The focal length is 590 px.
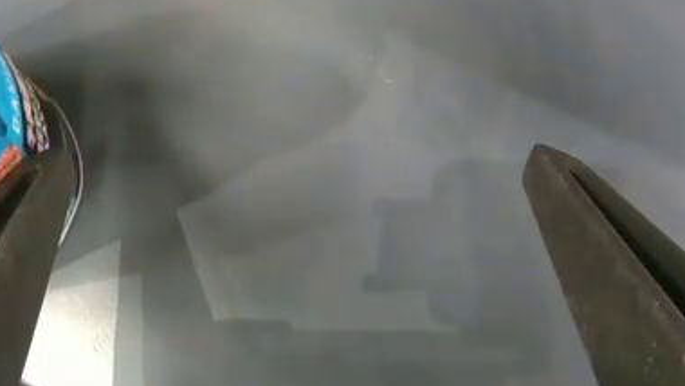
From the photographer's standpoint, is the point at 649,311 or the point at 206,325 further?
the point at 206,325

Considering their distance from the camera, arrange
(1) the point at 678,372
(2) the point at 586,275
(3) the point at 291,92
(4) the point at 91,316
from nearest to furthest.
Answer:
(1) the point at 678,372 → (2) the point at 586,275 → (4) the point at 91,316 → (3) the point at 291,92

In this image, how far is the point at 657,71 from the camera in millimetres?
193

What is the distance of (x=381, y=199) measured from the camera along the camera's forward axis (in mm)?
165

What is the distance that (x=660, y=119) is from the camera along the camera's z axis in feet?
0.62

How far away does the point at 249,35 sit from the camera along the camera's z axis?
174 millimetres

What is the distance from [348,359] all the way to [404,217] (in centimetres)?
4.1

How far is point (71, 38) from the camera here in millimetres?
164

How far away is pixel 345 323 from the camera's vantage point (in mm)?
153

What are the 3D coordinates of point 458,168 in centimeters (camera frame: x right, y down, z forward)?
(3.2, -0.7, 17.2)

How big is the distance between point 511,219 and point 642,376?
0.259ft

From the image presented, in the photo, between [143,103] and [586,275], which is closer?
[586,275]

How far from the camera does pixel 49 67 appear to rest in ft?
0.53

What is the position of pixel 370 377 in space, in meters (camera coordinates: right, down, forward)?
(0.006, 0.046, 0.150)

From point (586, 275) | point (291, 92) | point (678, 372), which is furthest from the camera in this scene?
point (291, 92)

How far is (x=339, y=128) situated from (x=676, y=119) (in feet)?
0.33

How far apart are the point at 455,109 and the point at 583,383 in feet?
0.26

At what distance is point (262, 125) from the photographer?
0.17m

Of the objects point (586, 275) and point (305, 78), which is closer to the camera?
point (586, 275)

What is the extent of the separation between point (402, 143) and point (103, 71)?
0.289 feet

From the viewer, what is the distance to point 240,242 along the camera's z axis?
0.506 ft

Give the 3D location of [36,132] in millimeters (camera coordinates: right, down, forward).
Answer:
(-65, -13, 119)

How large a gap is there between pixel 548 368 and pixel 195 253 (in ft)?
0.31
